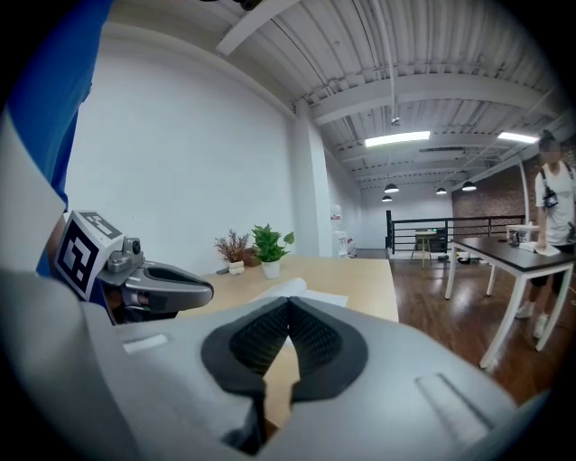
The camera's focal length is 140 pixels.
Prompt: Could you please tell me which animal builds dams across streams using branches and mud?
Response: The beaver

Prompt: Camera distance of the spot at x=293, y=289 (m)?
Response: 0.492 meters

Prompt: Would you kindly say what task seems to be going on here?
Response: Using hand-held grippers at a table

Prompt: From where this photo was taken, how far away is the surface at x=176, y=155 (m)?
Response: 0.656 meters

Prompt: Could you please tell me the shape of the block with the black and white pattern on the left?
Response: It is shaped like a cube.

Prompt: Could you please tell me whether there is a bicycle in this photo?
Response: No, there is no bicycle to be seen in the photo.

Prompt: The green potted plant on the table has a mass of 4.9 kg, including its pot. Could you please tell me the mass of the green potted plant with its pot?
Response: The green potted plant has a mass of 4.9 kg, including its pot.

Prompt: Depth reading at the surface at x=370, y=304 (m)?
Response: 0.391 meters

